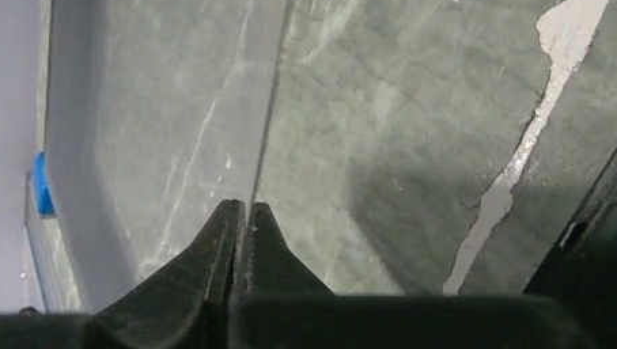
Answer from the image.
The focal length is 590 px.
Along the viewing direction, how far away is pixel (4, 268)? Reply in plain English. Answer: The camera is separated from pixel (4, 268) by 28.6 inches.
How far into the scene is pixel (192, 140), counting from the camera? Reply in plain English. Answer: Judging by eye, pixel (192, 140) is 9.5 inches from the camera.
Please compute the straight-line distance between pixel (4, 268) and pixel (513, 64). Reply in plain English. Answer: Pixel (4, 268) and pixel (513, 64) sit about 30.0 inches from each other.
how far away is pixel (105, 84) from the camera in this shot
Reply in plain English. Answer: From where the picture was taken, pixel (105, 84) is about 13.8 inches away.
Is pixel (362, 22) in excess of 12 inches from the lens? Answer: Nope
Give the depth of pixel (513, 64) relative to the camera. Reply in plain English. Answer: The z-distance from the camera to pixel (513, 64) is 4.3 inches.
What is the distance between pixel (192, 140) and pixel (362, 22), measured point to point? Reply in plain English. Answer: The vector from pixel (192, 140) to pixel (362, 22) has a length of 4.6 inches.
